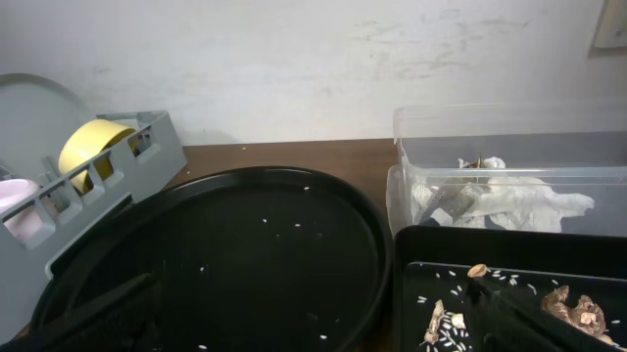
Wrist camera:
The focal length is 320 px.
1. Measured only along the gripper's pointing direction, how far away from the fingertips is the black tray seen at (580, 260)? Round it.
16cm forward.
2. how far left or right do the fingers have to go to be in line with the black tray seen at (580, 260)
Round it.
About 24cm right, I think.
